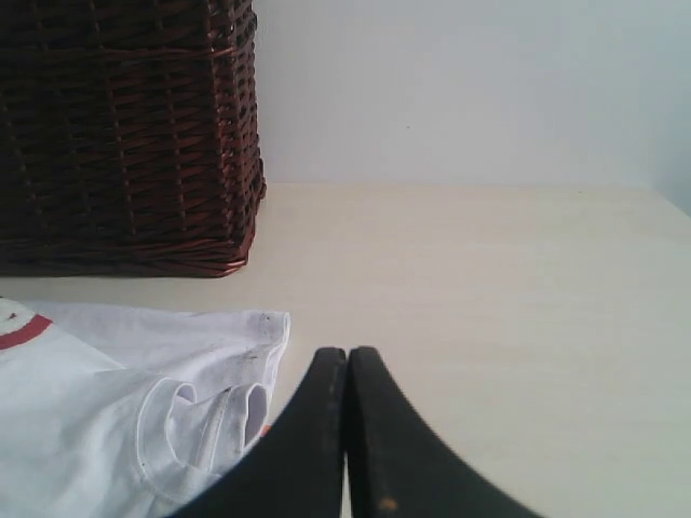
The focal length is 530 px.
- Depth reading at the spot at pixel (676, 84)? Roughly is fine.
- 64 cm
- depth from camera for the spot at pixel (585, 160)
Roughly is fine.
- 69 cm
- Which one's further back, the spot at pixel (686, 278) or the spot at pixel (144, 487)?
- the spot at pixel (686, 278)
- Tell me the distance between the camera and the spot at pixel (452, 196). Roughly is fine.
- 67 cm
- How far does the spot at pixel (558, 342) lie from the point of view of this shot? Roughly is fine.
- 43 cm
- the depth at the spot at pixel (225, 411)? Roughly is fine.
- 30 cm
